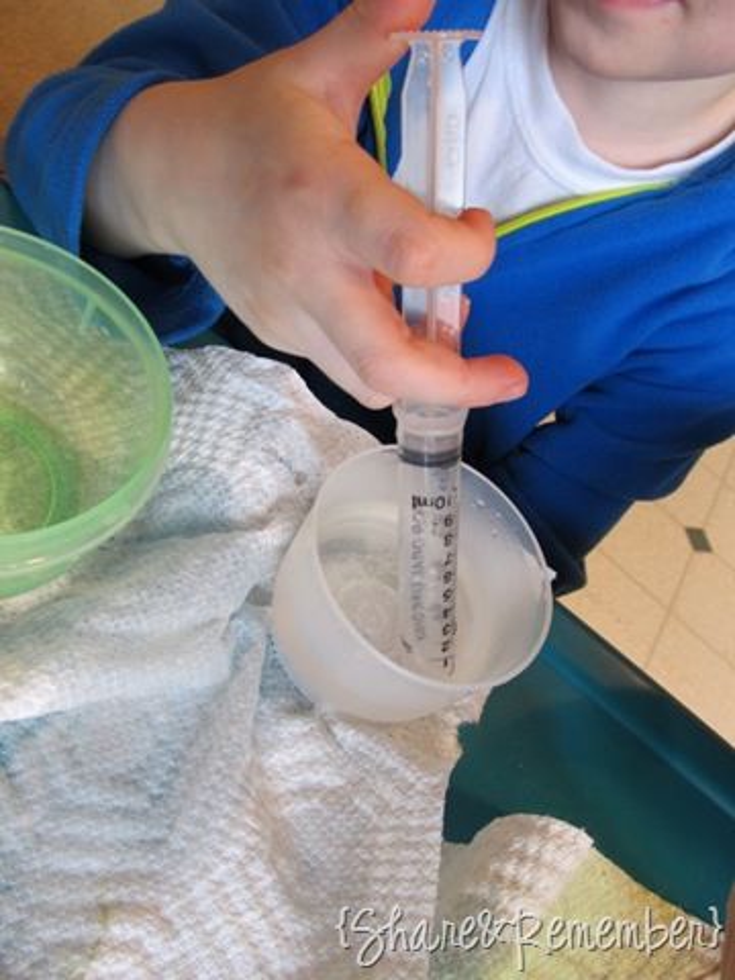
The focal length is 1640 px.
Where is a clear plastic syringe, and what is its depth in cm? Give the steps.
Location: (437, 325)
Endpoints: (425, 668), (437, 31)
Size in the image = sqrt((437 - 425)^2 + (668 - 31)^2) = 637 px
Actual size ≈ 16.6 cm
Distance = focal length * actual size / size in the image = 1640 * 16.6 / 637 = 42.7 cm
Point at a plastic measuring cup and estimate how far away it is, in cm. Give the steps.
Location: (366, 599)
Endpoints: (272, 609), (550, 586)
Size in the image = sqrt((550 - 272)^2 + (609 - 586)^2) = 279 px
Actual size ≈ 7.9 cm
Distance = focal length * actual size / size in the image = 1640 * 7.9 / 279 = 46.4 cm
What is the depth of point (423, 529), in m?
0.450
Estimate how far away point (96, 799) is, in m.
0.417
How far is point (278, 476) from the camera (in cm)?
47.1
